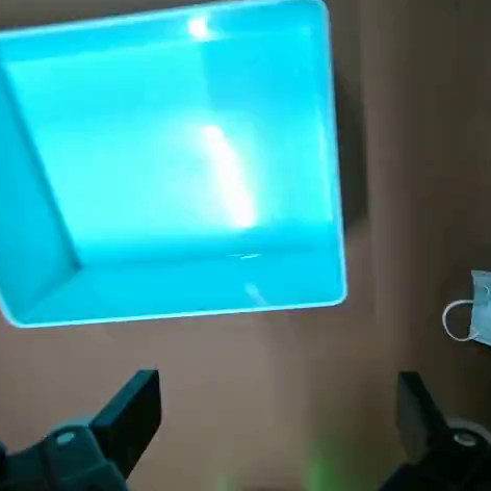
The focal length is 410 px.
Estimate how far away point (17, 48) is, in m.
0.344
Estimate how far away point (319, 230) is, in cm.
43.9
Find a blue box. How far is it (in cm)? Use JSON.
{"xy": [153, 178], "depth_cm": 41.8}
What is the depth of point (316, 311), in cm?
48.3
